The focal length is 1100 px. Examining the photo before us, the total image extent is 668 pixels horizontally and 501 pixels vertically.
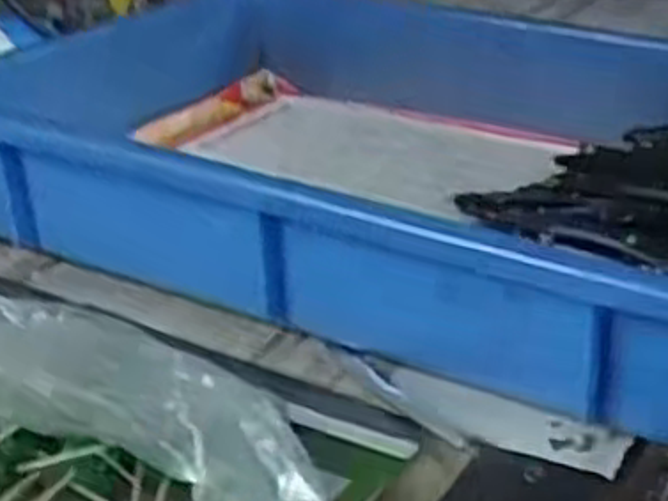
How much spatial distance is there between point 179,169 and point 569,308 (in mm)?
180

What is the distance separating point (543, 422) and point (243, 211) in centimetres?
15.1

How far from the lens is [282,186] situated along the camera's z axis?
1.474 feet

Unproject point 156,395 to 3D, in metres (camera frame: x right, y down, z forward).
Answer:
(-0.059, 0.049, 0.371)

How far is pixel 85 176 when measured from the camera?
52.6cm

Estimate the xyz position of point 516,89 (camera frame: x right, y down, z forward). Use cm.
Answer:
(11.7, -10.3, 70.2)

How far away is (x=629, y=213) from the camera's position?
1.625 ft

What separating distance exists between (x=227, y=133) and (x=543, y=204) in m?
0.26

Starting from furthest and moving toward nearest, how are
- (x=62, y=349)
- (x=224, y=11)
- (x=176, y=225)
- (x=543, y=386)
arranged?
1. (x=224, y=11)
2. (x=176, y=225)
3. (x=543, y=386)
4. (x=62, y=349)

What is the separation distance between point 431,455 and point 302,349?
99mm

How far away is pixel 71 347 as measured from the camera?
14.61 inches

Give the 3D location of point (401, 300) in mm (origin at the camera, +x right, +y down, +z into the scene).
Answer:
(28, 20, 450)

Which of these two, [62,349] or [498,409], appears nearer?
[62,349]

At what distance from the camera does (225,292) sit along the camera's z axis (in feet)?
1.68

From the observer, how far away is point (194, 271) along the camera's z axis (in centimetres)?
51.9

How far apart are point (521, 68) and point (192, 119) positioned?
0.731 feet

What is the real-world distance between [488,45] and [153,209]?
277 mm

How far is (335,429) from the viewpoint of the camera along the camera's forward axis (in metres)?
0.43

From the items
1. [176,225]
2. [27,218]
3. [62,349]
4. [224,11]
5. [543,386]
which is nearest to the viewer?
[62,349]

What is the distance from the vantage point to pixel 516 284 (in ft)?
1.32

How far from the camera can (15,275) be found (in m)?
0.57

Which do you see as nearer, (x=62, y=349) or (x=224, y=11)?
(x=62, y=349)
